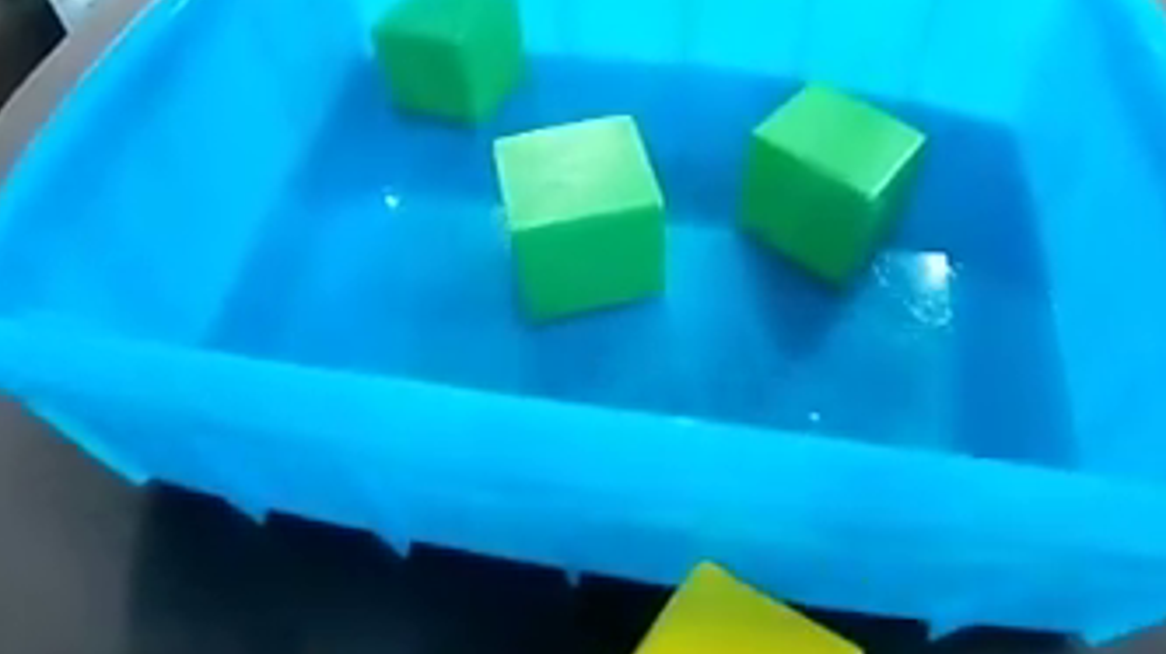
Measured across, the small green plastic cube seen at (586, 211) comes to 30 mm.
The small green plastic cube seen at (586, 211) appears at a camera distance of 135 mm.
